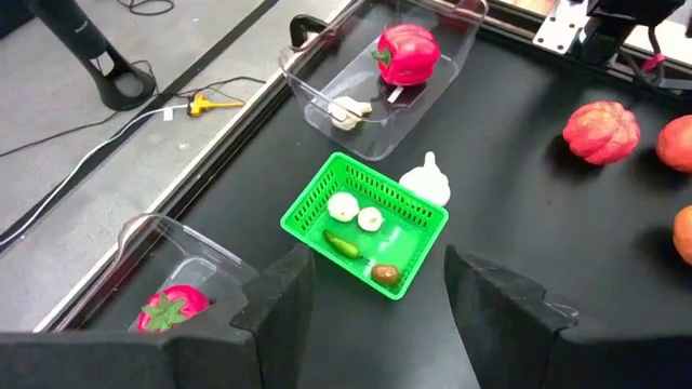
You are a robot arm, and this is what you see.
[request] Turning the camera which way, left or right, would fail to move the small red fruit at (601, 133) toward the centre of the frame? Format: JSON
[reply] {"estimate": "left"}
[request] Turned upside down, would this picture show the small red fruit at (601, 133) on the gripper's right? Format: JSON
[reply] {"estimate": "no"}
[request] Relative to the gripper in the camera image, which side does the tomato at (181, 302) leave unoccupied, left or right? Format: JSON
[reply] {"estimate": "right"}
